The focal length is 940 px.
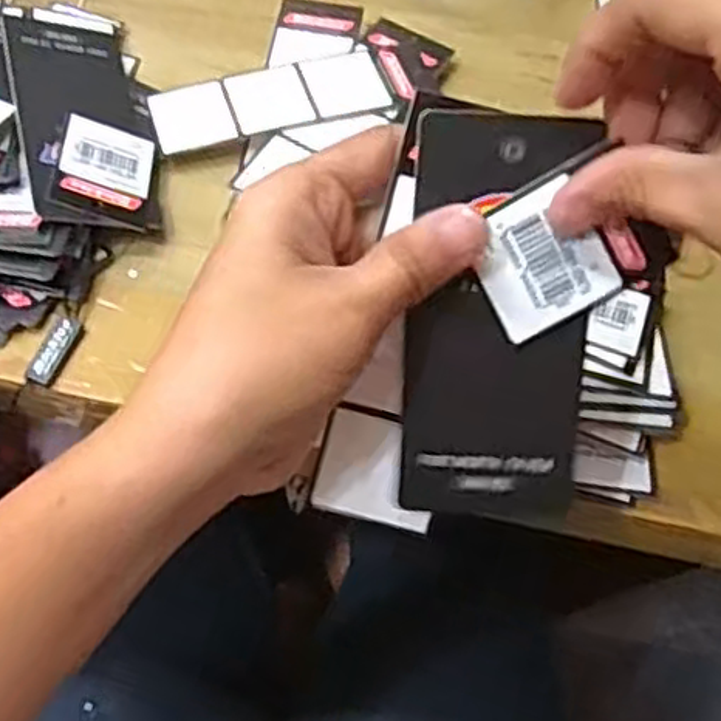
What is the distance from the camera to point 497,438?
0.873 ft

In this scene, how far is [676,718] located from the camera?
91.4 centimetres

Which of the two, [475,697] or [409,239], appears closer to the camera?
[409,239]

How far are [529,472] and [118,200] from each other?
183mm

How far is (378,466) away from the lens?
0.268m

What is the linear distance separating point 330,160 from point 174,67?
20.2cm

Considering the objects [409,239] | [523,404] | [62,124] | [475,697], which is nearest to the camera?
[409,239]

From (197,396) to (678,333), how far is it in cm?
21.6

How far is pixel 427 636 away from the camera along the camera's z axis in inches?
19.46

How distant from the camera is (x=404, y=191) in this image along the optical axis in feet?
0.826

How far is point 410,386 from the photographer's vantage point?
0.262 meters

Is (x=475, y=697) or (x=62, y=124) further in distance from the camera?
(x=475, y=697)

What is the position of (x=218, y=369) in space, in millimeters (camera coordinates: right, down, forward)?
(-34, 2, 218)

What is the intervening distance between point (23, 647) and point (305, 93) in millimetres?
250

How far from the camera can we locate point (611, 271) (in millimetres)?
259

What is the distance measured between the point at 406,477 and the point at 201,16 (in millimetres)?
264

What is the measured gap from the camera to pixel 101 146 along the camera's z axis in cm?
35.8

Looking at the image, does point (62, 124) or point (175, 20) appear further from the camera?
point (175, 20)

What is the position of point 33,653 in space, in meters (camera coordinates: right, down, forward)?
(-0.087, 0.077, 0.242)

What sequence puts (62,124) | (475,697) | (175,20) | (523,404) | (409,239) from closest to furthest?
1. (409,239)
2. (523,404)
3. (62,124)
4. (175,20)
5. (475,697)

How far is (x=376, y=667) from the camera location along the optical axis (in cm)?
49.3

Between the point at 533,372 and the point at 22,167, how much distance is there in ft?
0.664

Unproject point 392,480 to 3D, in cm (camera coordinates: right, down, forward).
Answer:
(0.8, 3.4, 26.8)
